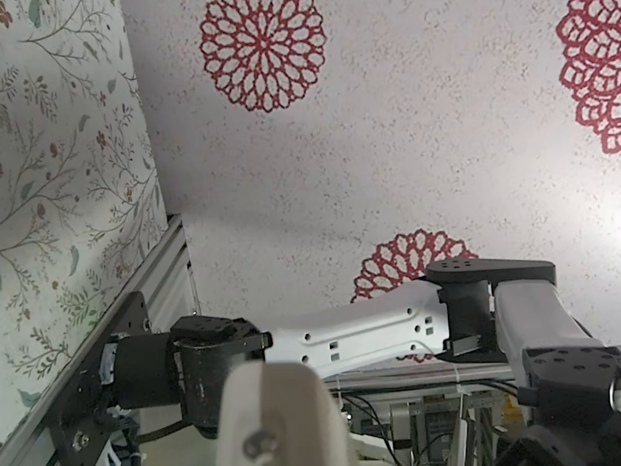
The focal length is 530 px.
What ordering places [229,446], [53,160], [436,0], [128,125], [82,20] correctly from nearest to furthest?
1. [229,446]
2. [53,160]
3. [82,20]
4. [128,125]
5. [436,0]

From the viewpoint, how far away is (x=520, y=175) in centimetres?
76.1

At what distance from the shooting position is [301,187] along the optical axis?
772mm

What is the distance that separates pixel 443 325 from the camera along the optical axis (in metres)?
0.525

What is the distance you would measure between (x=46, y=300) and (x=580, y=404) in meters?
0.376

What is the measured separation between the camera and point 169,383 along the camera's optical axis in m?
0.471

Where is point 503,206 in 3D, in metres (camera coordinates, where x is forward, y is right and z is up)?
(0.776, 0.278, 0.038)

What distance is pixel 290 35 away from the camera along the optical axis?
70.4cm

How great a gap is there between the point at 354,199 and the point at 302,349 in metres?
0.337

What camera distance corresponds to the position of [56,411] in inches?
15.85

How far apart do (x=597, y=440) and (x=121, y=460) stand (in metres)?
0.413

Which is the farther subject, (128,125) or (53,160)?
(128,125)

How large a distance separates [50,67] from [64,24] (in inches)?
2.29

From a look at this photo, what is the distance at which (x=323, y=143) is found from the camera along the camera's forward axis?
75.1 cm

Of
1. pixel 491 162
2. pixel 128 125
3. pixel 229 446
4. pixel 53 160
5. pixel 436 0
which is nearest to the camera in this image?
pixel 229 446

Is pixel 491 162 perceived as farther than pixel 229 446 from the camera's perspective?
Yes

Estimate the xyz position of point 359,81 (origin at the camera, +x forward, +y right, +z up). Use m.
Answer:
(0.722, 0.064, 0.196)

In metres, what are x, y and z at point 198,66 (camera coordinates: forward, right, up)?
(0.717, -0.155, 0.215)

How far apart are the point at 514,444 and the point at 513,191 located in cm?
62.9

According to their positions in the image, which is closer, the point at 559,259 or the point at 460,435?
the point at 559,259

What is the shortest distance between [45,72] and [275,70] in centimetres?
33.1

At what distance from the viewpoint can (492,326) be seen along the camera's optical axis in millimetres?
531

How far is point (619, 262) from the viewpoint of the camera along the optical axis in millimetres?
801
